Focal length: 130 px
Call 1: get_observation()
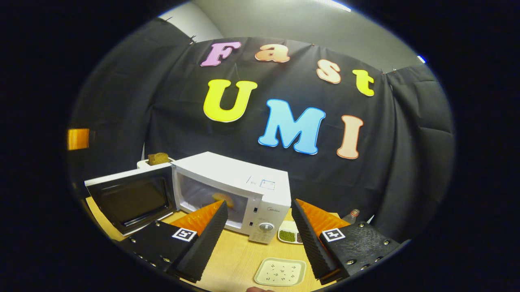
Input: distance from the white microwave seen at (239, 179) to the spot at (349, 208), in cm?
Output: A straight line from the white microwave seen at (239, 179) to the spot at (349, 208) would be 83.7cm long.
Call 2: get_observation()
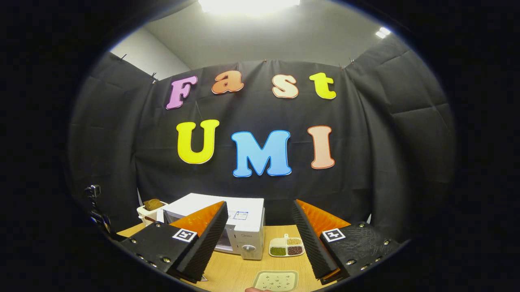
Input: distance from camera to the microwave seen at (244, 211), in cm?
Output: From the viewpoint of this photo, the microwave seen at (244, 211) is 44.8cm away.
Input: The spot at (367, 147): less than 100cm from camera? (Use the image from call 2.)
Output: yep
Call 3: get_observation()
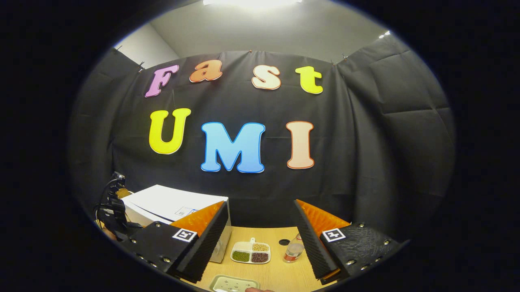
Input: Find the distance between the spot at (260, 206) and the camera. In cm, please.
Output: The spot at (260, 206) has a depth from the camera of 66.2cm.
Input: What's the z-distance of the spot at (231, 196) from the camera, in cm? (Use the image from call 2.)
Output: By my estimate, the spot at (231, 196) is 72.5cm from the camera.
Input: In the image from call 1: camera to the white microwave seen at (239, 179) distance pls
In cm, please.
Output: The white microwave seen at (239, 179) is at a depth of 39.6cm.
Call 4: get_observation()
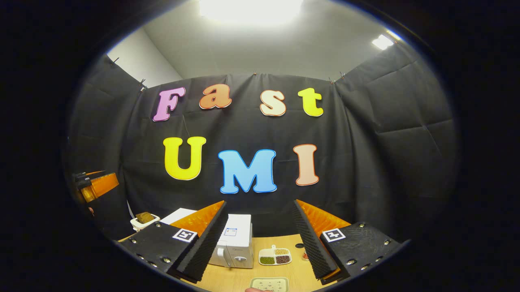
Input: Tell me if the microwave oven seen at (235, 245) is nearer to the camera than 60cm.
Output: yep
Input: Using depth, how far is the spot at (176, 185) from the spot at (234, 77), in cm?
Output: The spot at (176, 185) and the spot at (234, 77) sit about 95.8cm from each other.
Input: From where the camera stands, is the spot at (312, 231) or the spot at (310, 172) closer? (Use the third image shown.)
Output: Between the spot at (312, 231) and the spot at (310, 172), the one more in the foreground is the spot at (312, 231).
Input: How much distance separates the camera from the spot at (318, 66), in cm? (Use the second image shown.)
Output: The spot at (318, 66) is at a depth of 78.4cm.
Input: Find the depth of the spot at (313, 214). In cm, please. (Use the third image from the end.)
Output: The spot at (313, 214) sits 11.0cm from the camera.
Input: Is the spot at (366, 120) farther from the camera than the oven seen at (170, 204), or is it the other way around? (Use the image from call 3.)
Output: Of the spot at (366, 120) and the oven seen at (170, 204), the more distant from the viewpoint is the spot at (366, 120).
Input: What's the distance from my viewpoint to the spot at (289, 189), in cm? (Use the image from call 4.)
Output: The spot at (289, 189) appears at a camera distance of 75.7cm.
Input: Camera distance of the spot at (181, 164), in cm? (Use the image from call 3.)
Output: The spot at (181, 164) sits 62.5cm from the camera.
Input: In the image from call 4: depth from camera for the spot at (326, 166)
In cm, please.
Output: The distance from the camera to the spot at (326, 166) is 79.3cm.
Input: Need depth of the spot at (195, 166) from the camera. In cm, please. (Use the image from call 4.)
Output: Relative to the camera, the spot at (195, 166) sits at a depth of 70.4cm.
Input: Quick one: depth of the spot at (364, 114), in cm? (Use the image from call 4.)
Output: Measured from the camera, the spot at (364, 114) is 59.8cm away.
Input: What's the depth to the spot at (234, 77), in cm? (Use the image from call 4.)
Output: In camera coordinates, the spot at (234, 77) has a depth of 84.1cm.
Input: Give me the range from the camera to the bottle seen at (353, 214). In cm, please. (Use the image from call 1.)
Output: The distance between the lens and the bottle seen at (353, 214) is 30.5cm.
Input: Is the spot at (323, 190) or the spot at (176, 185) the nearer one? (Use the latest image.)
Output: Comparing the spot at (323, 190) with the spot at (176, 185), the nearer to the camera is the spot at (176, 185).
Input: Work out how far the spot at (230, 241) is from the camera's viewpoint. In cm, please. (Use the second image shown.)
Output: The distance between the lens and the spot at (230, 241) is 34.3cm.
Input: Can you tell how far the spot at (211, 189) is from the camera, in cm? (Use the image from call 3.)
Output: The z-distance from the camera to the spot at (211, 189) is 64.2cm.
